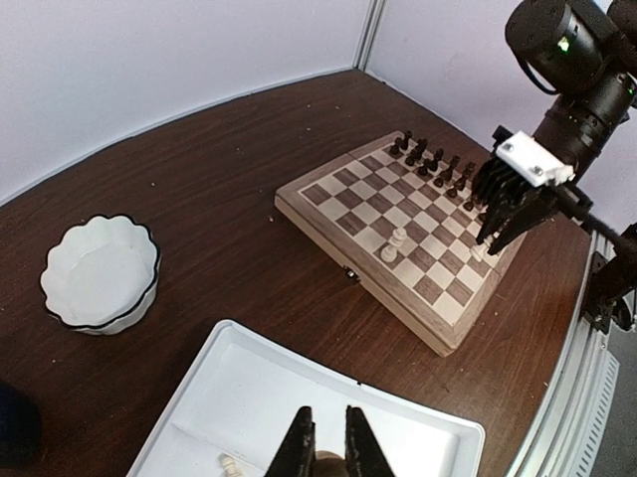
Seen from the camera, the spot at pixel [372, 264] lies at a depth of 0.377 meters.
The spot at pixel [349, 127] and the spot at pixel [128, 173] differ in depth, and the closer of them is the spot at pixel [128, 173].
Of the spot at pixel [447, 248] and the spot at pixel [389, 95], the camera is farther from the spot at pixel [389, 95].
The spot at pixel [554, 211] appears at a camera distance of 0.228 meters.
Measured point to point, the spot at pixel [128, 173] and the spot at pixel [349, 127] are 0.388 meters apart.
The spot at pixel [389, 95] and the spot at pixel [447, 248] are 0.470 meters apart.
